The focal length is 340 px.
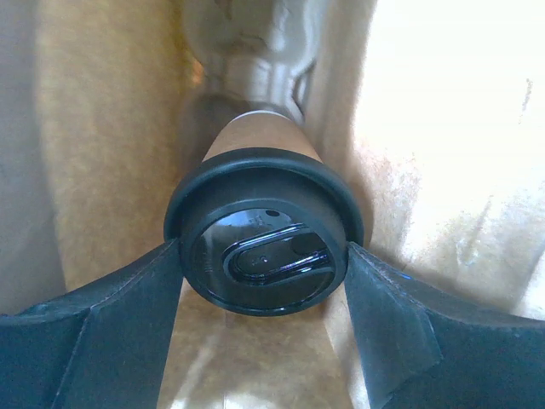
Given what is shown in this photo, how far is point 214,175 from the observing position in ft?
0.412

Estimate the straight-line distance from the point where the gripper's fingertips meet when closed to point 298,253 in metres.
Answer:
0.023

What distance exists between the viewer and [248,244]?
0.414 feet

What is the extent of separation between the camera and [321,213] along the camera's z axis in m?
0.123

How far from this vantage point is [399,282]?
3.69 inches

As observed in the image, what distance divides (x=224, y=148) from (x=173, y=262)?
5.5 centimetres

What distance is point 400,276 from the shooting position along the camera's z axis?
100mm

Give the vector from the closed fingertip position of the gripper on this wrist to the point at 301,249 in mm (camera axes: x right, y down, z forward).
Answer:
(15, -2, -19)

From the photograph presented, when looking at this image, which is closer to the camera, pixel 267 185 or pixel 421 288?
pixel 421 288

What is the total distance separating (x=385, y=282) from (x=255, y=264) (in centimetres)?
5.3

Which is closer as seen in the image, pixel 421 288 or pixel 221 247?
pixel 421 288

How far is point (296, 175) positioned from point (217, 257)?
44 millimetres

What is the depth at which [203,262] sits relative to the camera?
131 millimetres

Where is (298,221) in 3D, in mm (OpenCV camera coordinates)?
(12, 5, 123)

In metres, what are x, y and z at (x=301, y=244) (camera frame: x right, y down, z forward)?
(0.014, 0.014, 0.130)

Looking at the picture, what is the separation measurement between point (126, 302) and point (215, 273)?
4.8cm

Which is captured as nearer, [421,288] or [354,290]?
[421,288]

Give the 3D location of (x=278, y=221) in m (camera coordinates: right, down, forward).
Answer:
(0.005, 0.005, 0.125)

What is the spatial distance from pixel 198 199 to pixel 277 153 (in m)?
0.034

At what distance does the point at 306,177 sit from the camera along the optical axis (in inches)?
5.09

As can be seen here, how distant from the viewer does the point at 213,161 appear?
0.128m

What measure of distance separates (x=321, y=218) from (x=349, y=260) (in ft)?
0.068

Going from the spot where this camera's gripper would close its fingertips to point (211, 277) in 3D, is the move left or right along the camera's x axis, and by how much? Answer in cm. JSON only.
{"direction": "left", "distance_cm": 2.0}

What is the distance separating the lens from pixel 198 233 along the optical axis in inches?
4.77
